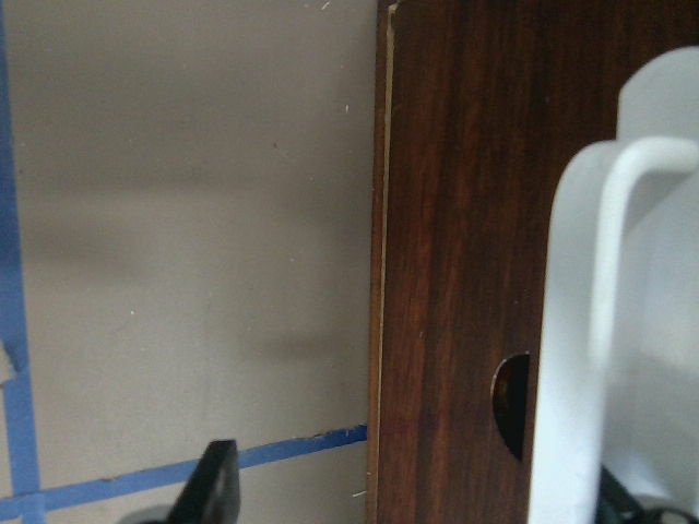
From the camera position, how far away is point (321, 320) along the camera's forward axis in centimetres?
26.2

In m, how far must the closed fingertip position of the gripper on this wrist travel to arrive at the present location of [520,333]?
0.061

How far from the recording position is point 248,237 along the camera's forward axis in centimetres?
23.8

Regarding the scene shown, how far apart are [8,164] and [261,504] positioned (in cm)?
19.5

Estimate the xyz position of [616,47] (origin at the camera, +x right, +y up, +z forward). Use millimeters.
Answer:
(72, 58, 138)

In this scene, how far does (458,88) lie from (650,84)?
0.088m

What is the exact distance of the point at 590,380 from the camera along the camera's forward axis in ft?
0.360

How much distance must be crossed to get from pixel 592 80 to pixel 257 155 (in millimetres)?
145

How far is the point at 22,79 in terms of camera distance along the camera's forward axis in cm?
19.0

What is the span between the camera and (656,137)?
110mm

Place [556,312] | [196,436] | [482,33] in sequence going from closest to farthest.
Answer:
[556,312] → [482,33] → [196,436]

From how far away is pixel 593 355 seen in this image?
0.355 ft

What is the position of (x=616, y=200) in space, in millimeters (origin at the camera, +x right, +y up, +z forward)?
(54, 12, 104)

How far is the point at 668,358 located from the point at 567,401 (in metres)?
0.028

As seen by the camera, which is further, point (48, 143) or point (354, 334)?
point (354, 334)

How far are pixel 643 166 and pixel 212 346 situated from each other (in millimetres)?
193

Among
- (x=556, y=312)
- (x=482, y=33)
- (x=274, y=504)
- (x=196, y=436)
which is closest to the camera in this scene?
(x=556, y=312)

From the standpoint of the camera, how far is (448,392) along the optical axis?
0.215 meters

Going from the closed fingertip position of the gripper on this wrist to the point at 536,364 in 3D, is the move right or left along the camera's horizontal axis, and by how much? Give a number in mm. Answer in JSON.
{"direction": "right", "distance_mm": 51}

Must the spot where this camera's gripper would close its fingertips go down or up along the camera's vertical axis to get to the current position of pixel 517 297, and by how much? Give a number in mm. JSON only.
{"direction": "up", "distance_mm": 46}

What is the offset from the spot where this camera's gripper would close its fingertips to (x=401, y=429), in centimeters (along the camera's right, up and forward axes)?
(1.2, -2.5, 9.0)

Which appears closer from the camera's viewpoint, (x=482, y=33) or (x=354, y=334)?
(x=482, y=33)

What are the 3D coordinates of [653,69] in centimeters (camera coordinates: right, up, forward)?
(7.2, 4.6, 12.1)

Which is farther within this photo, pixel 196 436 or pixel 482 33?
pixel 196 436

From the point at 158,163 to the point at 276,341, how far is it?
100 mm

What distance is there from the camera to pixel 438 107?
214 millimetres

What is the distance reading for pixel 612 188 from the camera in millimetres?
103
